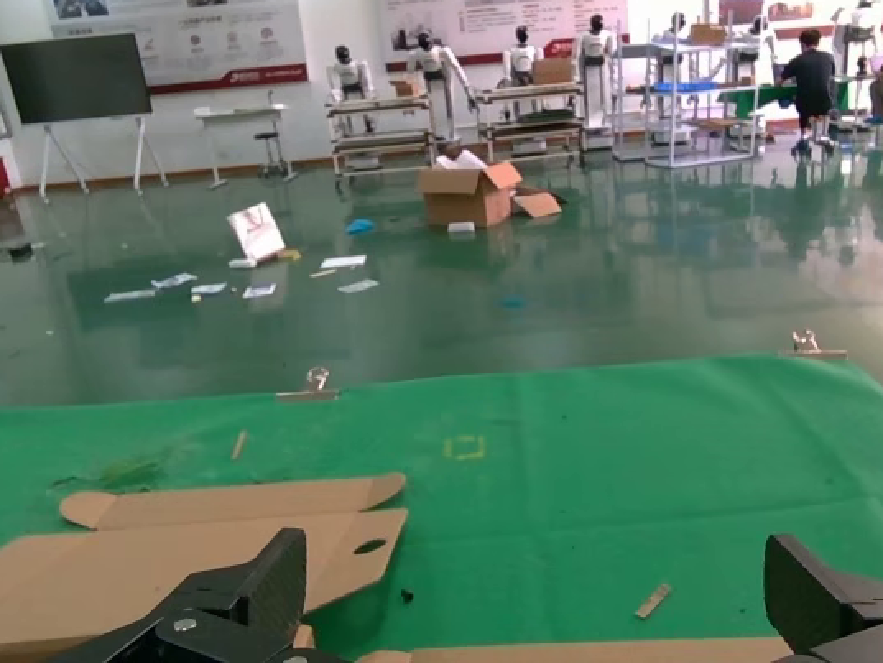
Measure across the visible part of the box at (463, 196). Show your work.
Actual size ≈ 60.3 cm
Endpoints: (424, 200), (511, 193)
Size in pixels = √((511 - 424)² + (200 - 193)²) = 87 px
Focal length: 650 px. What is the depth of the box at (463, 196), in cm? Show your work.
Depth = focal length · actual size / size in pixels = 650 · 60.3 / 87 = 450.5 cm
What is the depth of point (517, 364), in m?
2.600
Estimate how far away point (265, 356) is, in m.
2.809
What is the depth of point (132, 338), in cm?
310.0
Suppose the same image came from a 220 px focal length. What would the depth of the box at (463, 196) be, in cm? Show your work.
Depth = focal length · actual size / size in pixels = 220 · 60.3 / 87 = 152.5 cm
